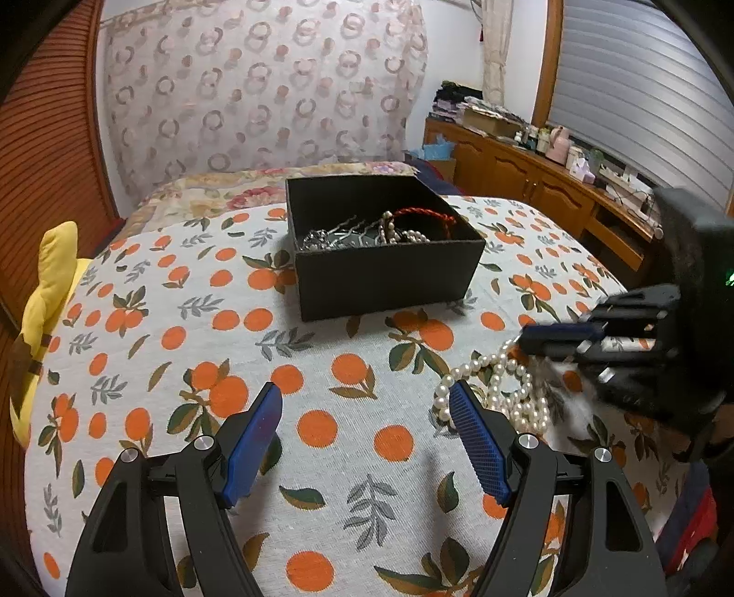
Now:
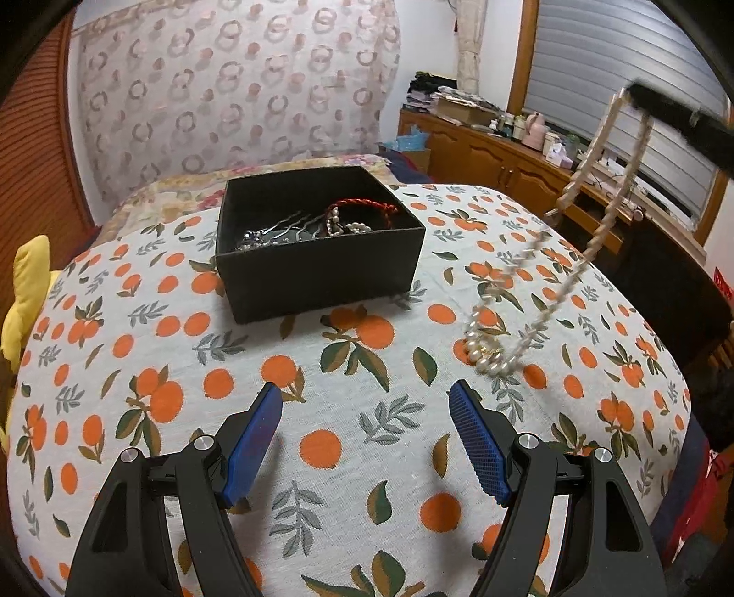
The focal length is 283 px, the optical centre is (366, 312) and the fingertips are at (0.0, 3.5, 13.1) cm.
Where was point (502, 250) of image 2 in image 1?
[539, 263]
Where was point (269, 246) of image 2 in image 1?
[339, 247]
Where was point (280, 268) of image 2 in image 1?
[350, 270]
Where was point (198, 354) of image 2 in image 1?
[262, 349]
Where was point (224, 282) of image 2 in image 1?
[287, 279]
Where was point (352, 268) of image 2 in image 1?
[419, 274]
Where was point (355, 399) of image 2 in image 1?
[423, 396]
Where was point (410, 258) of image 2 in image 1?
[469, 268]
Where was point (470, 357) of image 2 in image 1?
[519, 361]
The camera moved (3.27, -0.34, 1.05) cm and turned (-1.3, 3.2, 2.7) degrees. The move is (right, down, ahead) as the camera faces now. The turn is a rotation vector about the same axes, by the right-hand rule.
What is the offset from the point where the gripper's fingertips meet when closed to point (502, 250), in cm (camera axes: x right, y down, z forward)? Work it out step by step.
Same point in image 1: (539, 263)
Lens distortion: too large to triangulate
Depth by eye ≈ 28.0 cm
Right of the camera ≈ 15.0 cm
Down from the camera ≈ -6.9 cm
From the fingertips = (right, down, depth) − fingertips = (15.0, -6.9, 28.0) − (0.0, 3.5, 13.1) = (15.0, -10.4, 14.9) cm
Between the fingers? no
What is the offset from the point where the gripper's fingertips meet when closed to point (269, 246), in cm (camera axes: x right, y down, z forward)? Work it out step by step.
Same point in image 1: (339, 247)
Lens distortion: too large to triangulate
Depth by eye ≈ 14.2 cm
Right of the camera ≈ -5.2 cm
Down from the camera ≈ -3.6 cm
From the fingertips = (right, down, depth) − fingertips = (-5.2, -3.6, 14.2) − (0.0, 3.5, 13.1) = (-5.2, -7.1, 1.1) cm
Between the fingers? no
